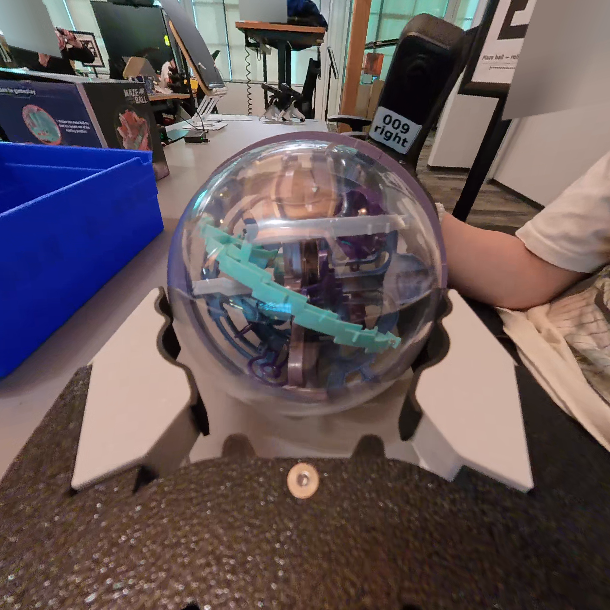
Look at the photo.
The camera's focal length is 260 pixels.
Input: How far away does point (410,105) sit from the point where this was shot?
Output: about 20.0 cm
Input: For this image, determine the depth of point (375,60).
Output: about 475.5 cm
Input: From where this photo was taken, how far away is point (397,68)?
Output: about 18.4 cm
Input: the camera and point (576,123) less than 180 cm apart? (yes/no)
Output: no
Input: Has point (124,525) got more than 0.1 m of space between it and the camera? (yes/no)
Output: no
